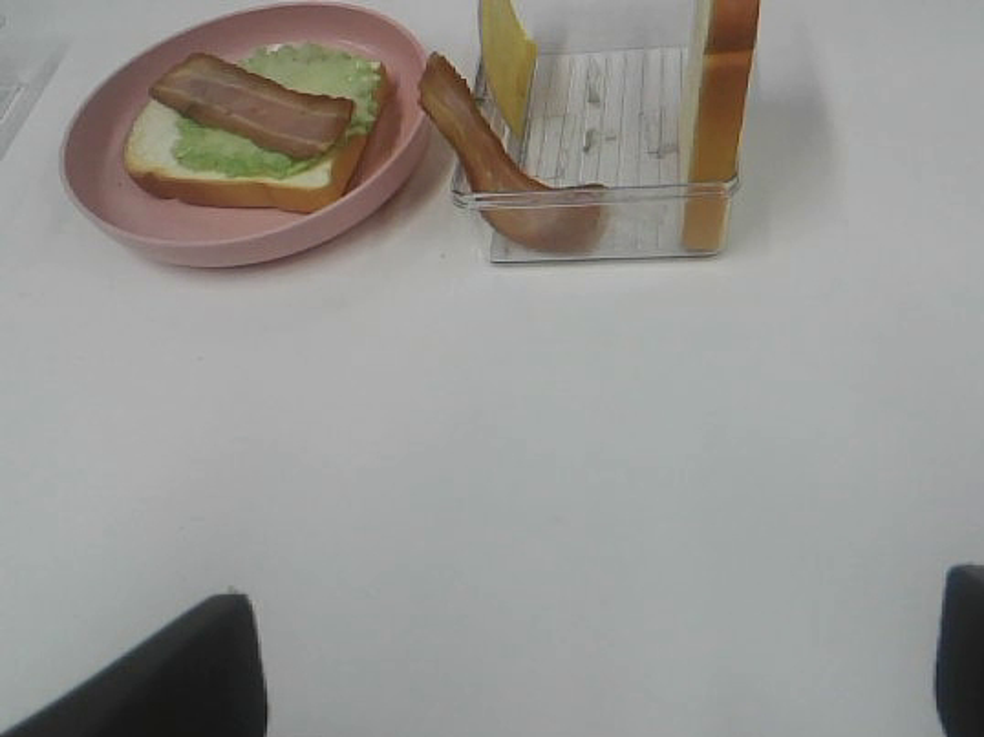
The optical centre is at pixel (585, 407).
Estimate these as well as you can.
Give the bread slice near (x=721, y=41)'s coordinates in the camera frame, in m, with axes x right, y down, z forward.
(0.052, -0.141, 0.356)
